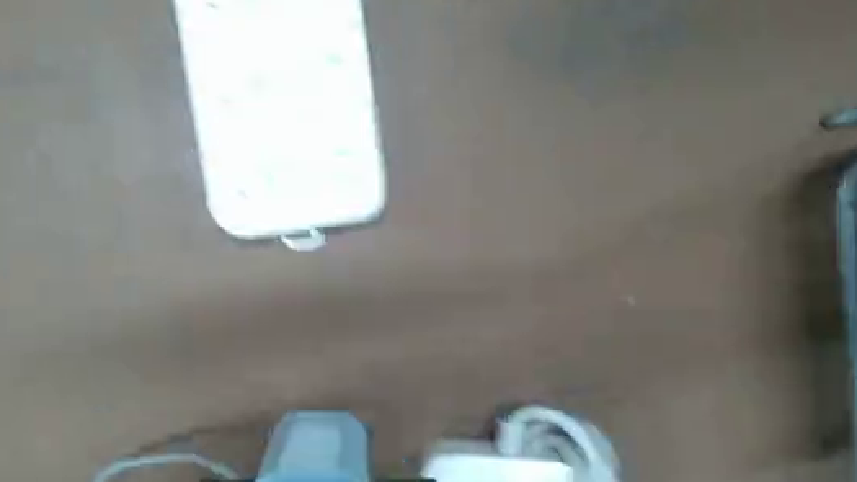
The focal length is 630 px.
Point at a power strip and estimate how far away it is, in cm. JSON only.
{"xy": [270, 69], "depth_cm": 28.3}
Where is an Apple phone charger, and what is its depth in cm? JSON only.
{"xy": [307, 479], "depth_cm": 12.6}
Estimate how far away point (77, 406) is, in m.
0.308
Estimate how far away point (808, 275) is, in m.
0.368
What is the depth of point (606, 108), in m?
0.332
